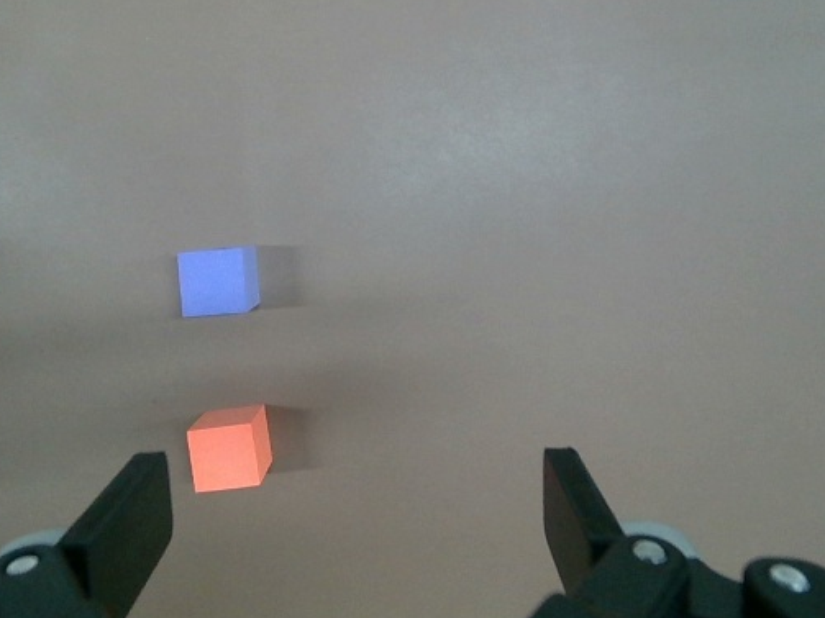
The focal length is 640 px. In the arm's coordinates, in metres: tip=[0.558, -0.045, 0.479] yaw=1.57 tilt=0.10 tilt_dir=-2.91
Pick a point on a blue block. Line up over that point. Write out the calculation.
Blue block: at (218, 277)
Spot straight below the gripper: (395, 278)
Error right in the image ≈ -0.160 m
Error up in the image ≈ 0.008 m
Image right, in the arm's axes = (cos(yaw), sin(yaw)) = (cos(1.57), sin(1.57)) = (0.001, 1.000)
Image up, in the arm's axes = (-sin(yaw), cos(yaw)) = (-1.000, 0.001)
Move = error right × image right + error up × image up = -0.160 × (0.001, 1.000) + 0.008 × (-1.000, 0.001) = (-0.008, -0.160) m
New position = tip + move = (0.558, -0.045) + (-0.008, -0.160) = (0.550, -0.205) m
Distance to move = √((-0.008)² + (-0.160)²) = 0.160 m
Lined up before the move (within 0.02 m)? 0.160 ≥ 0.02, so no
